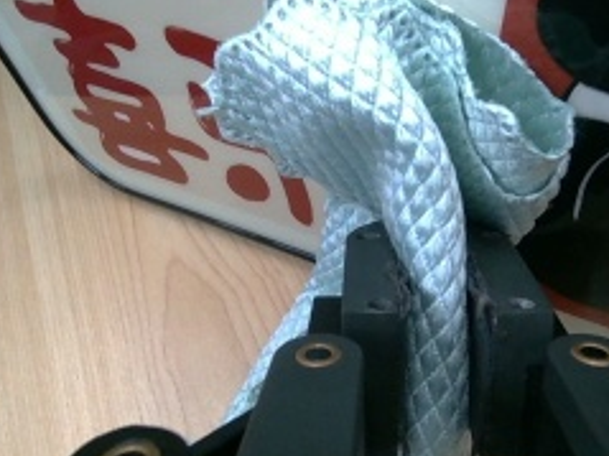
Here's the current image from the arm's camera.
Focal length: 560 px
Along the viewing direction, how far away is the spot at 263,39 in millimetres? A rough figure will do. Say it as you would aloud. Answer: Eighty-one millimetres
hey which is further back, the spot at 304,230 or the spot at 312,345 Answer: The spot at 304,230
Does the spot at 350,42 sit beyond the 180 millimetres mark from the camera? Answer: Nope
